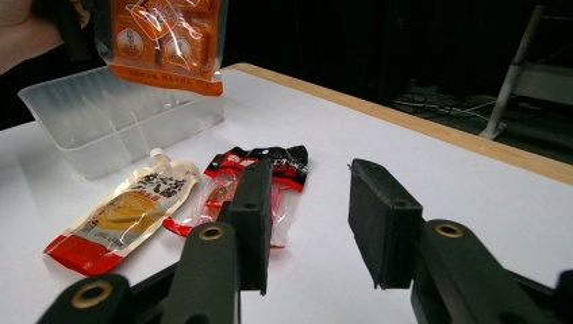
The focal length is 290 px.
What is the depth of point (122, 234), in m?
0.26
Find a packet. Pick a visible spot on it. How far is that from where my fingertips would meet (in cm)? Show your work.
Where the fingertips would meet: pixel (309, 184), depth ~ 11.2 cm
Packet: pixel (106, 234), depth ~ 26.1 cm
Ahead = object depth - fingertip depth = 26.1 - 11.2 = 14.9 cm
Right of the fingertips ~ -17.0 cm
Down from the fingertips ~ 5.6 cm
Distance = sqrt(ahead**2 + right**2 + down**2) = sqrt(14.9**2 + (-17.0)**2 + 5.6**2) = 23.3 cm
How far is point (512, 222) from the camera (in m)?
0.26
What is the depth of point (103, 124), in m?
0.46
